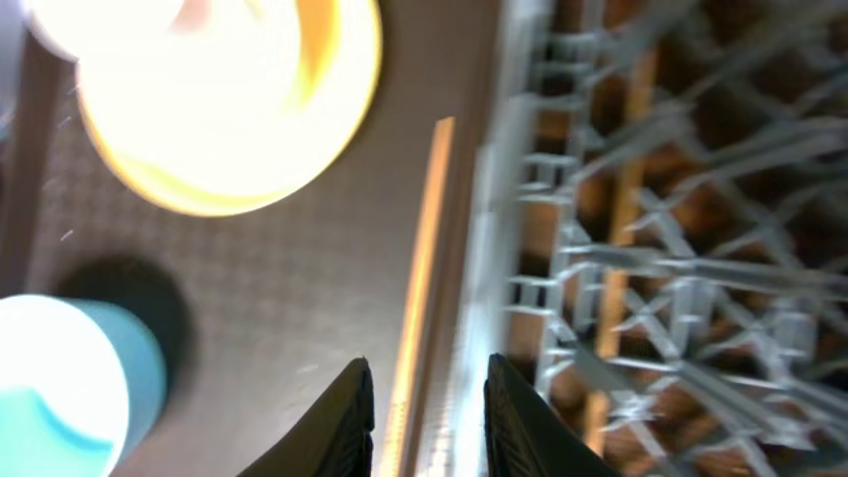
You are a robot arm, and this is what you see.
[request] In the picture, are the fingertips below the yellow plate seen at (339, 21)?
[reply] Yes.
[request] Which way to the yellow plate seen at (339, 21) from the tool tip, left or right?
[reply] Relative to my fingers, the yellow plate seen at (339, 21) is on my left.
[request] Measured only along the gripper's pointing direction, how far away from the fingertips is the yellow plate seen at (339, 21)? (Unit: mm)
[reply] In the gripper's forward direction, the gap from the tips to the yellow plate seen at (339, 21) measures 213 millimetres.
